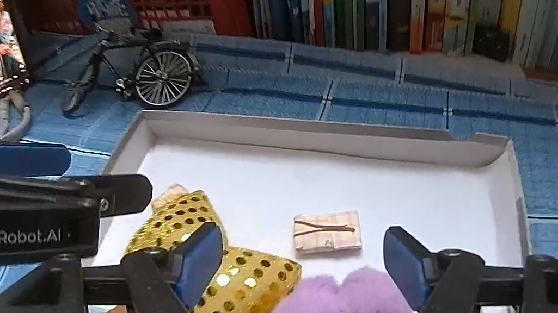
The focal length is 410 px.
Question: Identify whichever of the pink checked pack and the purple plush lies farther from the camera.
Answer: the pink checked pack

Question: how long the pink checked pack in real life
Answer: approx. 45 mm

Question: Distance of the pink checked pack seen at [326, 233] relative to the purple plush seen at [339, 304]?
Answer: approx. 66 mm

